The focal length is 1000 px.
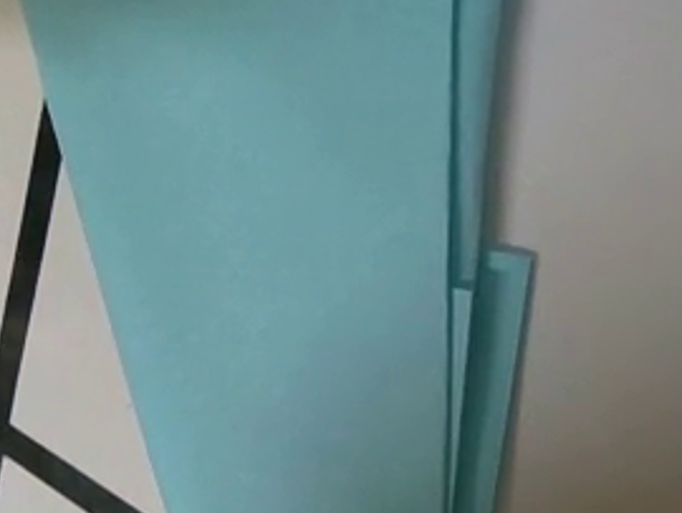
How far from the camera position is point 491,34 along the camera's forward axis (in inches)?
3.02

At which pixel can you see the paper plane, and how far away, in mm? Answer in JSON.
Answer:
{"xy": [269, 264], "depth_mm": 88}

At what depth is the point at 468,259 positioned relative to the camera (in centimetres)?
7.9

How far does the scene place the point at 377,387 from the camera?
0.274 ft

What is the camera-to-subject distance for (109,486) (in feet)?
0.332

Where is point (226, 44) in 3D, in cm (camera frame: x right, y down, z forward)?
(-1.0, -1.8, 8.8)

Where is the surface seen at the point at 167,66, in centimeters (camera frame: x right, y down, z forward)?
(-1.6, -1.7, 9.2)

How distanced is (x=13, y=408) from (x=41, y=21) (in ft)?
0.135

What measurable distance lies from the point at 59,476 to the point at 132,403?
15mm

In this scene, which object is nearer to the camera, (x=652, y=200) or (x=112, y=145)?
(x=652, y=200)

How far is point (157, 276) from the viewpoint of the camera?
95mm

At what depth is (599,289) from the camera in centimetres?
7.5

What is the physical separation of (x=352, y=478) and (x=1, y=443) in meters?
0.046

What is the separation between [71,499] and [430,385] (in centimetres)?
4.6

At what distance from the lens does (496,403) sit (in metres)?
0.079

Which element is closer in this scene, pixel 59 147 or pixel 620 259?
pixel 620 259

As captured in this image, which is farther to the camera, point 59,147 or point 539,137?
point 59,147

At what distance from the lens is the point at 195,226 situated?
9.2 cm
